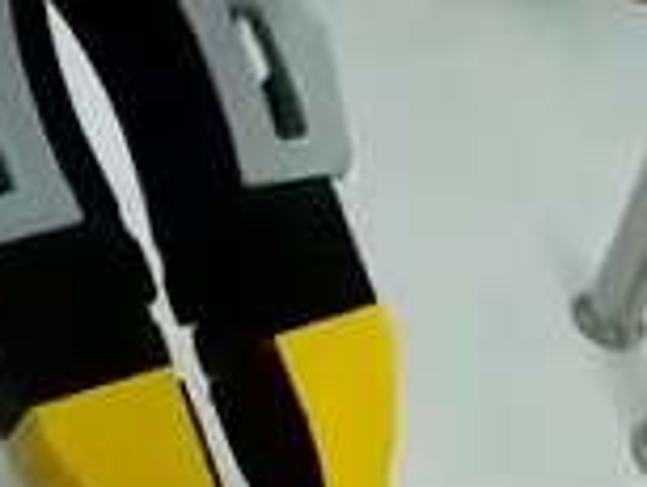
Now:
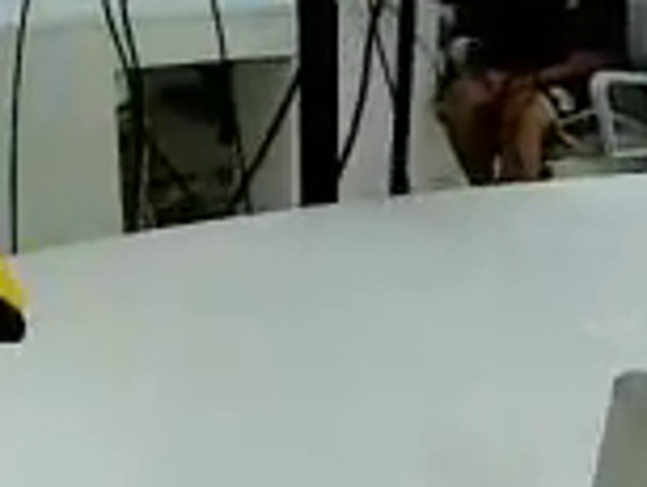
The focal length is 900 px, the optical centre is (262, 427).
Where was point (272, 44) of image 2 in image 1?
out of view
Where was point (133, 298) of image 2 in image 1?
hidden
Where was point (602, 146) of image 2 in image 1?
out of view
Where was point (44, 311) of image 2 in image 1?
hidden
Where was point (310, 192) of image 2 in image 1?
out of view
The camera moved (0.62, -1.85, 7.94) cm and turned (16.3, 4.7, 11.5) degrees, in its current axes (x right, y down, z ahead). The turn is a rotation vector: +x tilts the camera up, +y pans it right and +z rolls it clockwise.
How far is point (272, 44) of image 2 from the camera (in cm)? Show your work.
In image 1: out of view, so can't triangulate
Depth by eye: about 185.3 cm
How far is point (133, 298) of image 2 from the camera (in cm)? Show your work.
In image 1: hidden, so can't triangulate
Depth by eye: about 38.5 cm
